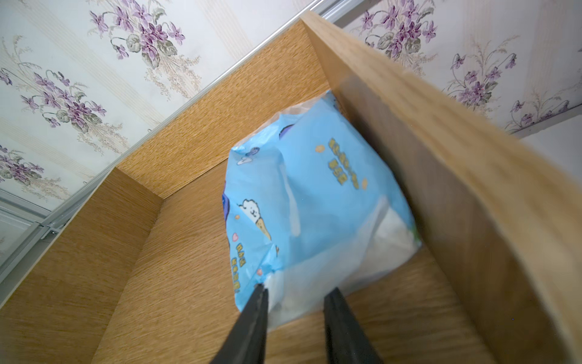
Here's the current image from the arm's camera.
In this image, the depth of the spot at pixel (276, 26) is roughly 32.3 cm.
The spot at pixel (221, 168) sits 28.6 cm from the camera.
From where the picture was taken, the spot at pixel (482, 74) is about 36.3 cm away.
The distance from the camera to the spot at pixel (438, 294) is 9.0 cm.
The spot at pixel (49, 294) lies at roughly 18.5 cm from the camera.
